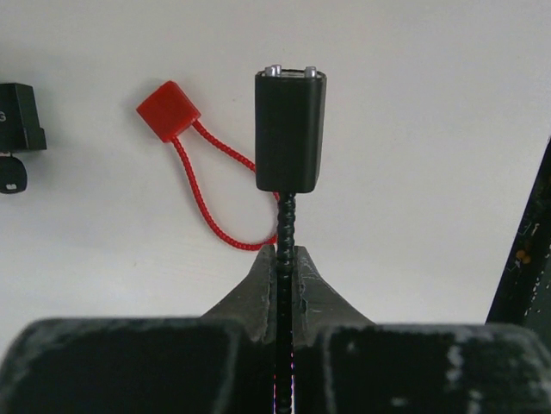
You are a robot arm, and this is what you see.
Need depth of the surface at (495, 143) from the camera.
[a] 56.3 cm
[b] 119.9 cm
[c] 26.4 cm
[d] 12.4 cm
c
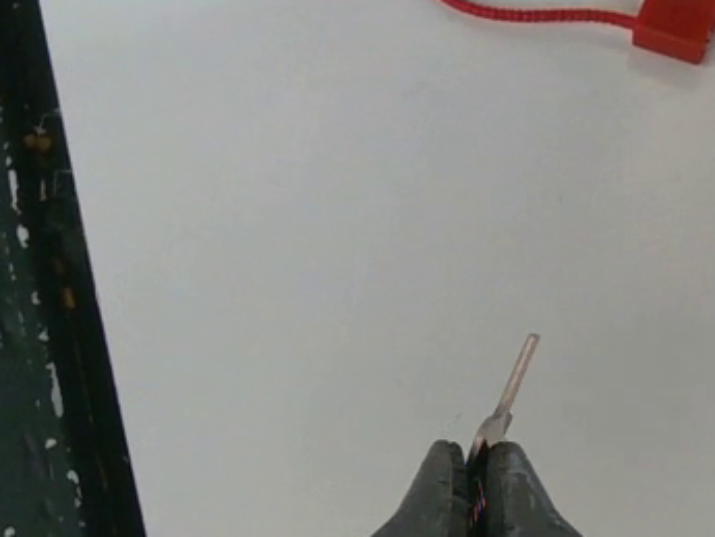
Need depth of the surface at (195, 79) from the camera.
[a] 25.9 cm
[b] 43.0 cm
b
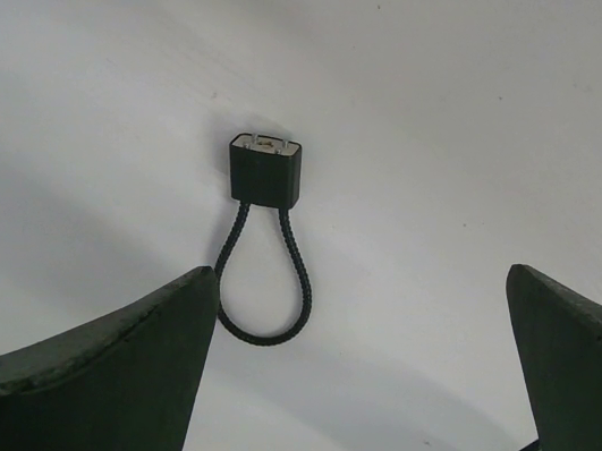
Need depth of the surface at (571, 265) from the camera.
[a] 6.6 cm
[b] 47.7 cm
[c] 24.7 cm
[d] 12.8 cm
c
